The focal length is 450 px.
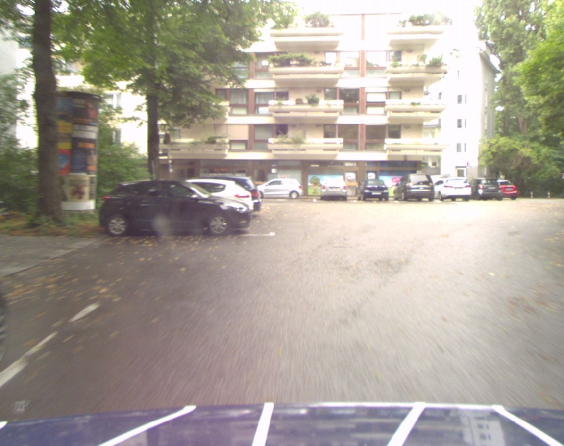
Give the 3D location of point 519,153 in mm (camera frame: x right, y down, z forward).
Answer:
(24533, -7338, 46686)

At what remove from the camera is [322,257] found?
29.5 feet

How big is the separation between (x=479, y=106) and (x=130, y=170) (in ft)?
143

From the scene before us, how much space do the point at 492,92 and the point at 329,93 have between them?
94.4 feet

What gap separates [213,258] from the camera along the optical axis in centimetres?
899

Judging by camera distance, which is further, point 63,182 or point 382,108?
point 382,108

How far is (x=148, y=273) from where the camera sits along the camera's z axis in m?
7.78

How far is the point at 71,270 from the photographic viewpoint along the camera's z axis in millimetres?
7955

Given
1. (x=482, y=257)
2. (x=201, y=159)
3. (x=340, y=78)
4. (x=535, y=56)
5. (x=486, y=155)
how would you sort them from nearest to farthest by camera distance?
(x=482, y=257), (x=535, y=56), (x=340, y=78), (x=201, y=159), (x=486, y=155)

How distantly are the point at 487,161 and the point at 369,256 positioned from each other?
146 feet

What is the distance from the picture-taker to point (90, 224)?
13670 mm

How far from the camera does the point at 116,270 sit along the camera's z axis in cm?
794

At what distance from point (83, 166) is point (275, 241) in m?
7.08

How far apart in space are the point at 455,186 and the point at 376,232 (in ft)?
54.9

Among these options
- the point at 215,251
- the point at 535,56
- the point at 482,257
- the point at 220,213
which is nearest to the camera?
the point at 482,257

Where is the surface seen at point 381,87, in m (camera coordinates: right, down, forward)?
(7.33, -10.12, 32.73)

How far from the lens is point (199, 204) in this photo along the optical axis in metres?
11.4

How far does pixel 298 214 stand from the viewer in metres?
18.2

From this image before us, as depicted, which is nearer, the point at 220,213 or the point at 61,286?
the point at 61,286

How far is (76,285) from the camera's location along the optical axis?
6986 mm

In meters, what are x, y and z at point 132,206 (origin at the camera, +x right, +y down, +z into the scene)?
(-3.82, -0.43, 11.21)

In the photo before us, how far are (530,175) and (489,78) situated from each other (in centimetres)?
1296

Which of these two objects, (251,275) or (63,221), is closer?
(251,275)
